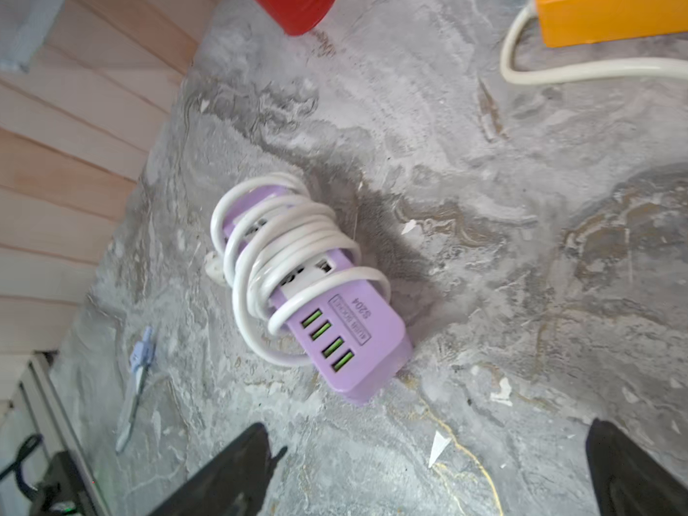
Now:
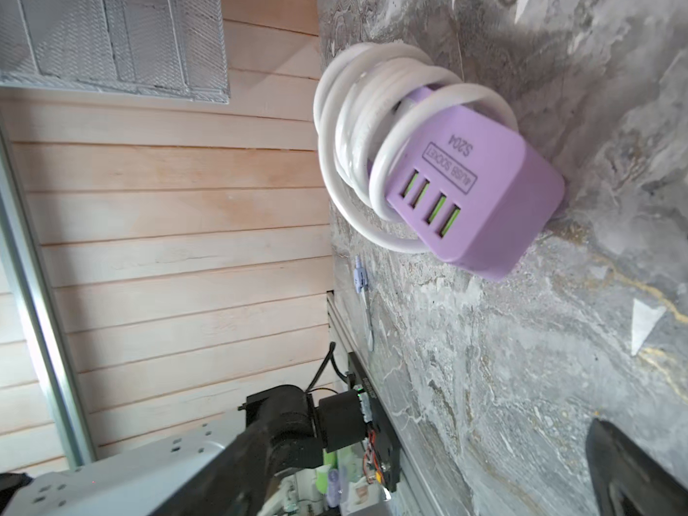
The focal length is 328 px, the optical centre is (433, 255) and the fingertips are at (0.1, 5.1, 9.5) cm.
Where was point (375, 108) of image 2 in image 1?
[303, 253]
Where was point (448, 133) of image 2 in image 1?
[353, 296]
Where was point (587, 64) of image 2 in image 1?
[437, 286]
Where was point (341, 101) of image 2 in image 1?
[274, 231]
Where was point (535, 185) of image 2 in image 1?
[402, 349]
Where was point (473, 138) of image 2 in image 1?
[371, 307]
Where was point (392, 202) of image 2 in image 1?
[292, 326]
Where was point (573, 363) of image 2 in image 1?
[389, 472]
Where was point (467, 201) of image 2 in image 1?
[361, 351]
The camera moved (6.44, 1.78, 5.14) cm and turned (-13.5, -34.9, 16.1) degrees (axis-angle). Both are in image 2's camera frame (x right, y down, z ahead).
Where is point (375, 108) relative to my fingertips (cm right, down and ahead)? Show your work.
Same point in image 1: (303, 253)
Lens distortion: small
With the camera's turn undone = (303, 253) rotated by (13.5, 34.9, -16.1) degrees = (501, 182)
Parallax in x = 501 - 375 = 126 px
Pixels from centre = 501 - 433 = 68 px
Depth = (focal length * move right - pixels from centre * move ahead) / parallax = (328 * 6.44 - 68 * 5.14) / 126 = (2112.32 - 349.52) / 126 = 1762.8 / 126 = 14.0 cm
Right of the camera ~ -2.5 cm
Down from the camera ~ -5.8 cm
From the fingertips = (right, down, depth) - fingertips = (-2.5, -5.8, 14.0) - (0.1, 5.1, 9.5) = (-2.6, -10.9, 4.5) cm
Between the fingers? no
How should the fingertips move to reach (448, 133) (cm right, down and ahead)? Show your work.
Same point in image 1: (353, 296)
Lens distortion: small
With the camera's turn undone = (353, 296) rotated by (13.5, 34.9, -16.1) degrees = (562, 209)
Parallax in x = 562 - 448 = 114 px
Pixels from centre = 562 - 433 = 129 px
Depth = (focal length * move right - pixels from centre * move ahead) / parallax = (328 * 6.44 - 129 * 5.14) / 114 = (2112.32 - 663.06) / 114 = 1449.26 / 114 = 12.7 cm
Right of the camera ~ 0.6 cm
Down from the camera ~ -4.4 cm
From the fingertips = (right, down, depth) - fingertips = (0.6, -4.4, 12.7) - (0.1, 5.1, 9.5) = (0.5, -9.5, 3.2) cm
Between the fingers? no
